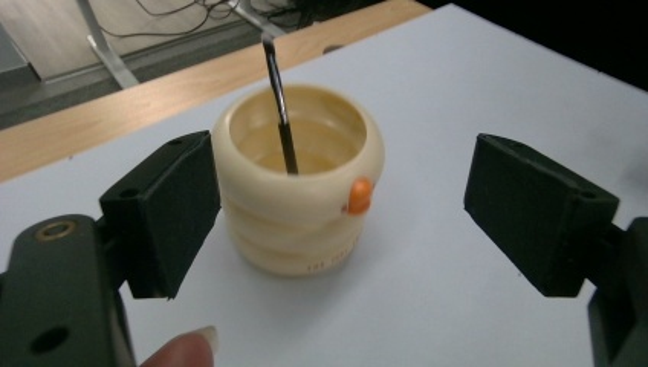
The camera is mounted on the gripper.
the spot at pixel [185, 181] further than 1.8 inches from cam
(yes/no)
Yes

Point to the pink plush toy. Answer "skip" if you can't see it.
skip

What distance separates the thin black stick from the camera? Write numbers in words. Answer "skip" if you can't see it.
Eight inches

Out of the spot at pixel [246, 283] and the spot at pixel [80, 172], which one is the farther away?
The spot at pixel [80, 172]

